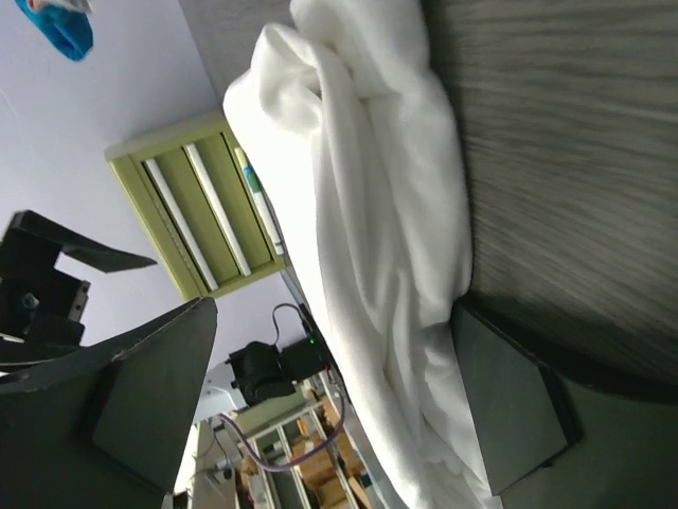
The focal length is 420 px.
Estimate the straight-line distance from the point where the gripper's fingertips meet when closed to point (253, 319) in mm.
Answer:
878

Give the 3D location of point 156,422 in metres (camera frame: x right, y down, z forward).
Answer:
(-0.046, 0.042, 0.102)

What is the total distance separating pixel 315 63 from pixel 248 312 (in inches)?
36.19

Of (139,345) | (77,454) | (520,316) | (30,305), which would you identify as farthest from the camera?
(30,305)

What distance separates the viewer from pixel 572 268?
90 millimetres

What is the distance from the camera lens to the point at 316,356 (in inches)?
26.03

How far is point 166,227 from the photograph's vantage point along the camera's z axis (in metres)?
0.64

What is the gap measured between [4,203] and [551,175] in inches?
33.54

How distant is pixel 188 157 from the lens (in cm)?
62.2

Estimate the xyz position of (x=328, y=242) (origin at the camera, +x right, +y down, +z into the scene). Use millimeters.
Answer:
(-3, -3, 116)

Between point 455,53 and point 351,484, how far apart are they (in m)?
4.18

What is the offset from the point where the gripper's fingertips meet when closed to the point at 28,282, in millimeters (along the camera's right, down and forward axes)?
(-289, 8, 233)

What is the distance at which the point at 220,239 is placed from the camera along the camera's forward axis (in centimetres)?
69.4

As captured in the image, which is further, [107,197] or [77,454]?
[107,197]

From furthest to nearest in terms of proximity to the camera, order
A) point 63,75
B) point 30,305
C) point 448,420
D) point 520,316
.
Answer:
point 63,75 > point 30,305 > point 448,420 > point 520,316

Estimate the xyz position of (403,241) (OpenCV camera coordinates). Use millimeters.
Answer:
(18, -4, 121)

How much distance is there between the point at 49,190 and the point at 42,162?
0.157ft

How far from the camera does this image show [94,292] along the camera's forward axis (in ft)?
2.66

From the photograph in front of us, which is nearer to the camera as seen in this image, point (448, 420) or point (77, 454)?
point (77, 454)

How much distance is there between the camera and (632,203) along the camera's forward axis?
70mm

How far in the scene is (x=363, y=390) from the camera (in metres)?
0.13

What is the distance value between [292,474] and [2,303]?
4.11 meters

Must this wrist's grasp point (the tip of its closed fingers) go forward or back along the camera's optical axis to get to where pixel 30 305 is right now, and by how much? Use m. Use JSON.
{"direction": "forward", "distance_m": 0.237}

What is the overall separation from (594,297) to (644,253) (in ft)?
0.06

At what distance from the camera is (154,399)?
0.332ft

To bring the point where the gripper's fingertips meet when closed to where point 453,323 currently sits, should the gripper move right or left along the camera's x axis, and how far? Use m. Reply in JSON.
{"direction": "right", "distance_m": 0.042}

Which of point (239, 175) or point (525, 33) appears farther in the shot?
point (239, 175)
